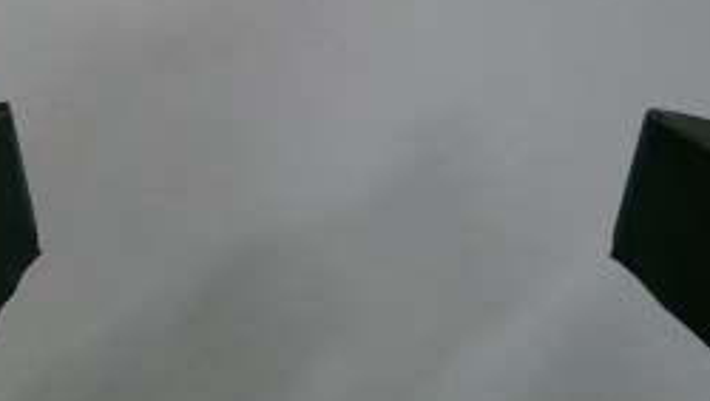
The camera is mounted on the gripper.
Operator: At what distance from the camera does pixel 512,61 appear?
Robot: about 6.9 in
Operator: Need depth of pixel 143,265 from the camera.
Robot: about 5.5 in
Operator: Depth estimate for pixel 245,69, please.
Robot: about 6.3 in
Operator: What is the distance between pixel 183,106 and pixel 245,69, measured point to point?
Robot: about 0.8 in
